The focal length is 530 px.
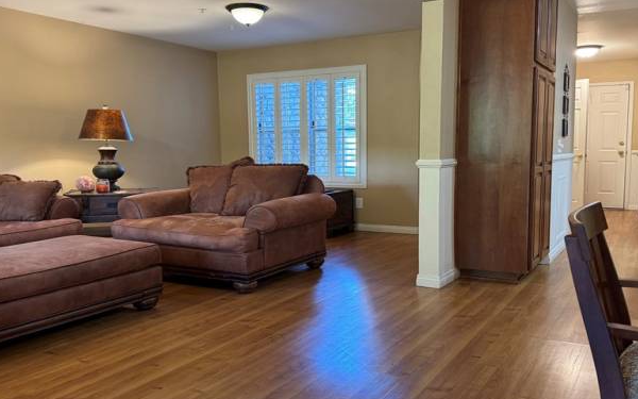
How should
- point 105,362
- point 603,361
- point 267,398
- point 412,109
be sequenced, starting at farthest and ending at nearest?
point 412,109
point 105,362
point 267,398
point 603,361

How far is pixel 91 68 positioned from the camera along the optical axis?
214 inches

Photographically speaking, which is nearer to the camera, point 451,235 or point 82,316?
point 82,316

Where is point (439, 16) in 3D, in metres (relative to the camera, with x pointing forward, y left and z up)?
(3.58, -0.82, 1.24)

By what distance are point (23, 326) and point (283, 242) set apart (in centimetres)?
183

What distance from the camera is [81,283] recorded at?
2879 mm

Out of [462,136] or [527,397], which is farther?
[462,136]

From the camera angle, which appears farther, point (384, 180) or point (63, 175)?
point (384, 180)

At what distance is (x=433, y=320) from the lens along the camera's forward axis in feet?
10.0

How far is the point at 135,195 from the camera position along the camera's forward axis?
449cm

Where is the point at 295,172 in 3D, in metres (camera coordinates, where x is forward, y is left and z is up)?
(4.49, 0.20, 0.23)

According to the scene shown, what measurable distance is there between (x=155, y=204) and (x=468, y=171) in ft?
8.36

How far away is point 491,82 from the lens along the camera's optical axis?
12.4 feet

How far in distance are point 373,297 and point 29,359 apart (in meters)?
2.03

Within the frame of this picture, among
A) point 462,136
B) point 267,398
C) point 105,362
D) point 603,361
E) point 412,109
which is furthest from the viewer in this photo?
point 412,109

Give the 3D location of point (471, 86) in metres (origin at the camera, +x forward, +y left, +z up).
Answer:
(3.87, -1.12, 0.83)

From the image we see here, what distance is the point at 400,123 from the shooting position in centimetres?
602

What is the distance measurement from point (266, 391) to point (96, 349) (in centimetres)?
104

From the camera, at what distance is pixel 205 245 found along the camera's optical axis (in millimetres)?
3782

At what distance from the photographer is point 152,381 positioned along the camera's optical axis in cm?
230

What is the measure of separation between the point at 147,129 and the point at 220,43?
4.54 feet

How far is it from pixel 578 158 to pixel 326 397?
7379 mm

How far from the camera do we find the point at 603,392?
1220 millimetres
